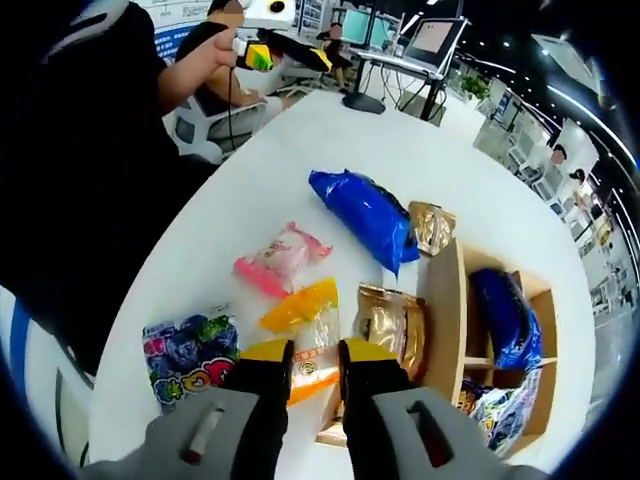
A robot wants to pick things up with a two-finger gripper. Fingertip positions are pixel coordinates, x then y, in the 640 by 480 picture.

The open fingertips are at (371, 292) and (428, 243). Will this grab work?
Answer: No

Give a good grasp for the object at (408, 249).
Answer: [[346, 252], [418, 233]]

